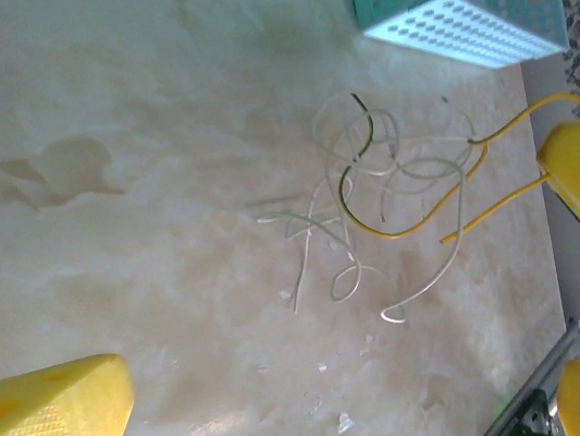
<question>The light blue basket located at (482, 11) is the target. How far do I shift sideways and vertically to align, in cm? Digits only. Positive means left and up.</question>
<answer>(-9.9, 7.4)</answer>
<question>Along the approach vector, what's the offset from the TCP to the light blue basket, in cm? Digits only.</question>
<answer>27.2</answer>
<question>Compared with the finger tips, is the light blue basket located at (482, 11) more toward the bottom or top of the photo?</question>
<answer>top</answer>
